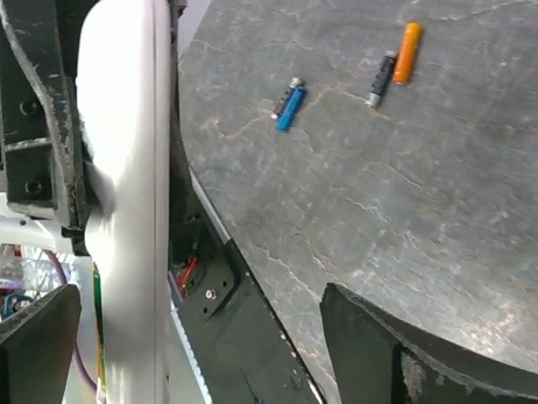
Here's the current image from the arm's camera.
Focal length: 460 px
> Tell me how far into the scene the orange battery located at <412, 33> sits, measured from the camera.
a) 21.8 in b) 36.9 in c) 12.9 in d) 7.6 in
c
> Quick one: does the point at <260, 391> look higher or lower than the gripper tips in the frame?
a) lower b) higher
a
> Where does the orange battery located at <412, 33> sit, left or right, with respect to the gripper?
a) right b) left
a
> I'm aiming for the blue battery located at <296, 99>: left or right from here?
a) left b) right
b
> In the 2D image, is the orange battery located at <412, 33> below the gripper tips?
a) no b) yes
a
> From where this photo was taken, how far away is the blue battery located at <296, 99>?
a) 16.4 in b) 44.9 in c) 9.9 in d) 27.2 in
a
